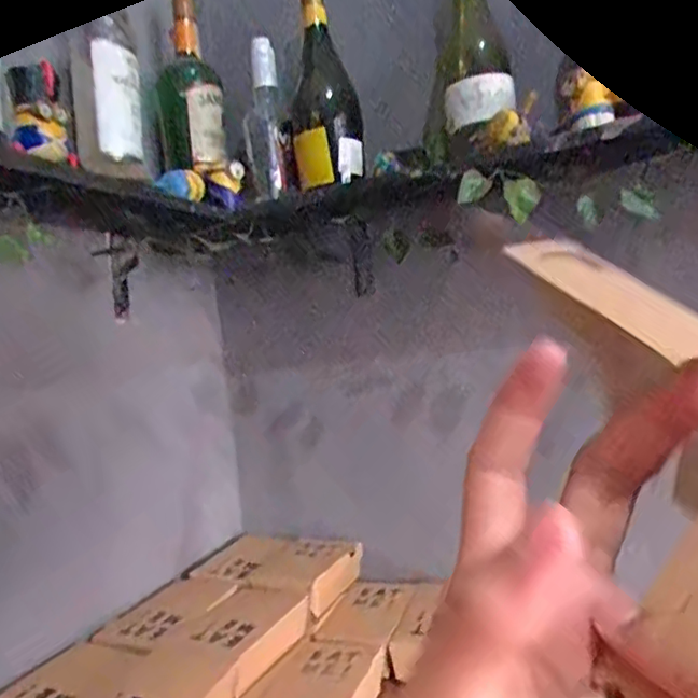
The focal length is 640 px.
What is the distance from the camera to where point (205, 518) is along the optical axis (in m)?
1.002

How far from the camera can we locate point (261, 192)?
79.2 cm

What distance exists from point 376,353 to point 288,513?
0.280 metres

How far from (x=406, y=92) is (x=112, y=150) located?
37.5 centimetres

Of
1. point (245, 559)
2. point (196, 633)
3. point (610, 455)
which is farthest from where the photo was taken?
point (245, 559)

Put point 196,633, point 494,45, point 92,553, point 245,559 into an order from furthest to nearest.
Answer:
point 92,553 → point 245,559 → point 494,45 → point 196,633

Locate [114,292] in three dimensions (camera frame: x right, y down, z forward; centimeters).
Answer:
(-26.4, -6.4, 72.5)

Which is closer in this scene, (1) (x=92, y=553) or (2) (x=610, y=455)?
(2) (x=610, y=455)

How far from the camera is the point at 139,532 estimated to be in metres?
0.978

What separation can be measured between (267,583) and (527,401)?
653 millimetres

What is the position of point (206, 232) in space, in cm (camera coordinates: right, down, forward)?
(-17.0, -13.9, 76.6)

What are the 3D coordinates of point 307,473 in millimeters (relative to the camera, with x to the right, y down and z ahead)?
(-62, 187, 965)

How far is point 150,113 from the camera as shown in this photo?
27.72 inches

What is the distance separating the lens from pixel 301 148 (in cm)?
78.4

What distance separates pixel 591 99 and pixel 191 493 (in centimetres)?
76.3

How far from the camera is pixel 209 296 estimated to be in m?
0.851

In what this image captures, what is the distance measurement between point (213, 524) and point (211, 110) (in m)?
0.609

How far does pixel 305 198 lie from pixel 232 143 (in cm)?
11.0

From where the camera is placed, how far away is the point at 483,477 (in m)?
0.184

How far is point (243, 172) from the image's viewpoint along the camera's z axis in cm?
77.8

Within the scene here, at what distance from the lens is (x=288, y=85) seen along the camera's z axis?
31.52 inches

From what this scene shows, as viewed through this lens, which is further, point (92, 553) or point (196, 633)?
point (92, 553)

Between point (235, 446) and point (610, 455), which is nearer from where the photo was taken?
point (610, 455)
